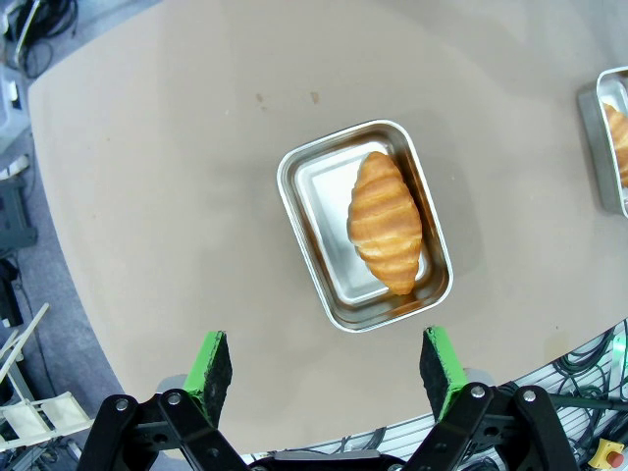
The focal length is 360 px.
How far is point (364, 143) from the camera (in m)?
0.354
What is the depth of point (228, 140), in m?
0.362
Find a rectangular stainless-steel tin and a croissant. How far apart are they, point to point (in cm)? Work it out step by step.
Rectangular stainless-steel tin: at (317, 174), depth: about 36.4 cm
Croissant: at (385, 220), depth: about 32.8 cm
Offset in the image plane: about 8.0 cm
Depth offset = 36.4 - 32.8 = 3.6 cm
Straight-line distance = sqrt(offset in the image plane^2 + depth offset^2) = sqrt(8.0^2 + 3.6^2) = 8.8 cm
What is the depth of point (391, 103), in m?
0.346
